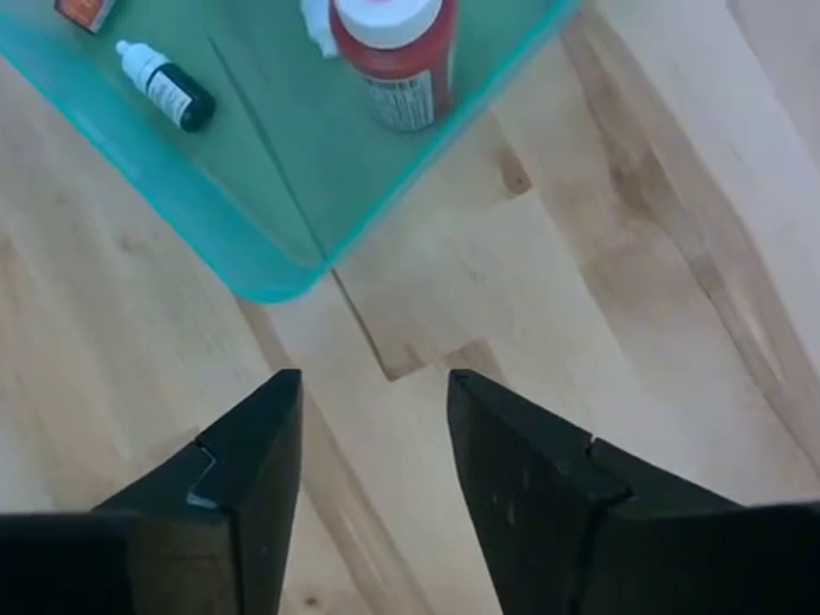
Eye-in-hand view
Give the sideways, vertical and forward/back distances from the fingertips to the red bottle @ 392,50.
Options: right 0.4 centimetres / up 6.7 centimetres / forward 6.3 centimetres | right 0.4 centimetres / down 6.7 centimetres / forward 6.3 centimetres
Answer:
right 0.4 centimetres / up 6.7 centimetres / forward 6.3 centimetres
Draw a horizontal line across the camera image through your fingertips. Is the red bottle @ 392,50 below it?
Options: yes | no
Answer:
no
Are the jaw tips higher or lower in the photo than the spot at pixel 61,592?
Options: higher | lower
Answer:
higher
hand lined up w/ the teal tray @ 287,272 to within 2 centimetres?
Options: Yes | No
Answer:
No
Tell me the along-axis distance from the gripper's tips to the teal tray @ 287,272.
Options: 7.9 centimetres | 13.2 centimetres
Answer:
13.2 centimetres
